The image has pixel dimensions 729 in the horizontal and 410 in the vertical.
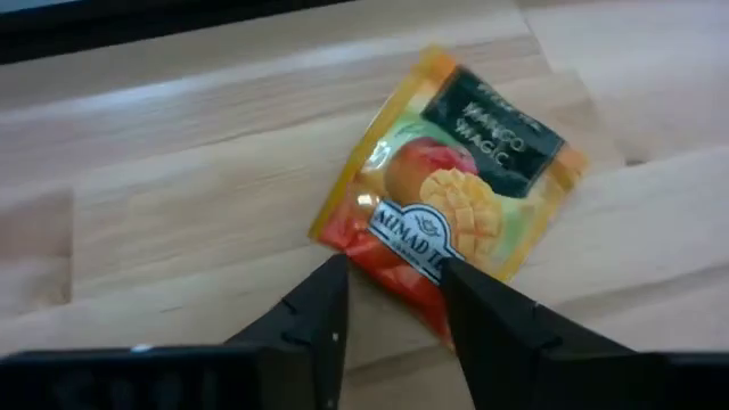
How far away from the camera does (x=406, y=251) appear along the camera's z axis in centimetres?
11.2

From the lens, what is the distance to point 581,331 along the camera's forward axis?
6.5 centimetres

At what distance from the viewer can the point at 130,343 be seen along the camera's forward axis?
4.64 inches

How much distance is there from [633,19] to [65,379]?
214mm

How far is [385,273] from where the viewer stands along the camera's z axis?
0.11 m

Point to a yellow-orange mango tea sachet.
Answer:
[449, 187]

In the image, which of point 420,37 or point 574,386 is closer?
point 574,386

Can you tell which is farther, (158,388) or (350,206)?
(350,206)

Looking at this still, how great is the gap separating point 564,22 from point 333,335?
0.16 meters

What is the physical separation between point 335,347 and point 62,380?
51 millimetres

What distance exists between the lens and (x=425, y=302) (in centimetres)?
10.9

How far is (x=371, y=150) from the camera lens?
0.12m

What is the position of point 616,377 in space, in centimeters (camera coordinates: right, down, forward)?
(3.0, 2.0, 4.4)

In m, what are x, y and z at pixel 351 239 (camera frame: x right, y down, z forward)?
(-0.005, 0.010, 0.115)

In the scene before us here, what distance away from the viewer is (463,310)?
0.292 ft

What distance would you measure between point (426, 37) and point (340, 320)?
125 millimetres

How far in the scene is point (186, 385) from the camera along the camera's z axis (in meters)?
0.04

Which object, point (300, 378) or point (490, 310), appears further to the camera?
point (490, 310)
